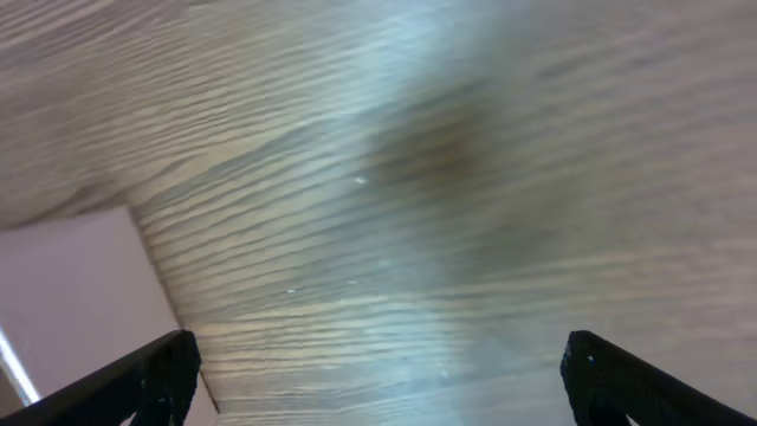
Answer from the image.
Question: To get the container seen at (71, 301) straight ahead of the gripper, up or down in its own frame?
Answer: It's down in the gripper's frame.

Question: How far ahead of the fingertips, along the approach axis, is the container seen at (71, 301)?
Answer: Roughly 95 mm ahead of the tips.

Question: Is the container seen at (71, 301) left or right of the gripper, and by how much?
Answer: Best guess: 165 mm left.

